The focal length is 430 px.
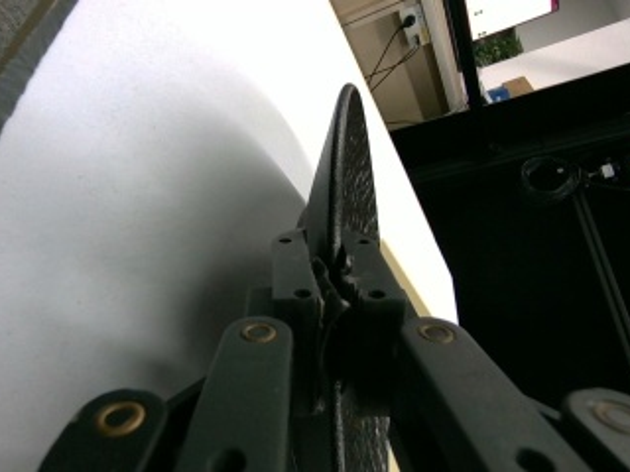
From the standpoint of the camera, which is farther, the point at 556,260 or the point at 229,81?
the point at 556,260

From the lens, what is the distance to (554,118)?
111.2 cm

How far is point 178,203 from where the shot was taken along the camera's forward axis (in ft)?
0.490

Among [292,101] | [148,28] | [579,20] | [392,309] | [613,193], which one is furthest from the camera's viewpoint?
[579,20]

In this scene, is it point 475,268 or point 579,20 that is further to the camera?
point 579,20

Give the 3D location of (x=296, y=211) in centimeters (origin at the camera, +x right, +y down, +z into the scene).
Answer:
(-1.2, -1.5, 25.3)

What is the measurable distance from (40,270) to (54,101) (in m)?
0.046

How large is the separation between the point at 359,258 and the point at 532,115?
1.194 metres

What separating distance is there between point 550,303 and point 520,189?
299 millimetres

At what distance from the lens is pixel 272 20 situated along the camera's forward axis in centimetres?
27.5

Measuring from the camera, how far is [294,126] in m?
0.279

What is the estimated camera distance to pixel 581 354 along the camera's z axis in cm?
108.4

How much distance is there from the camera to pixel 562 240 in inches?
43.64

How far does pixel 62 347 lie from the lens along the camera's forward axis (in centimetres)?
9.7

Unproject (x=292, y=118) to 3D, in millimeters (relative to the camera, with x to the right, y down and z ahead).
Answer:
(-15, -76, 276)

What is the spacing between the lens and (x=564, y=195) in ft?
3.547
